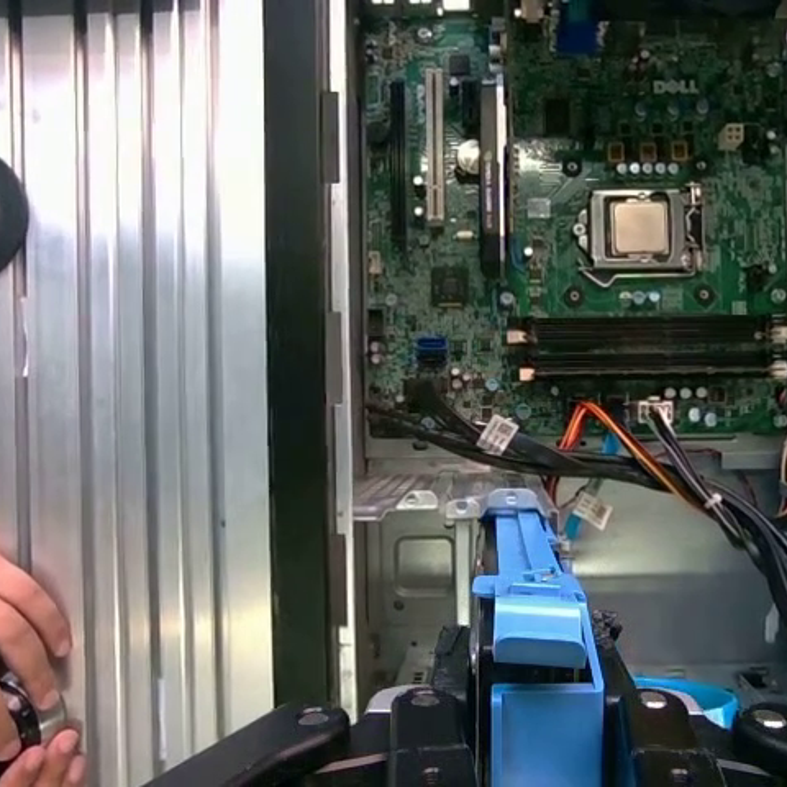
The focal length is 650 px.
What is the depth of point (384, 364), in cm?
36.9
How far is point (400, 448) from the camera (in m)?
0.38
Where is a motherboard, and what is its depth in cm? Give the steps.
Pixel: (576, 176)
Opposite edges: (365, 222), (785, 218)
Apparent size = sqrt((785 - 365)^2 + (222 - 218)^2) = 420 px
Actual size ≈ 24.2 cm
Depth = focal length * actual size / apparent size = 650 * 24.2 / 420 = 37.5 cm
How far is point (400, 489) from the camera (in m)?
0.30
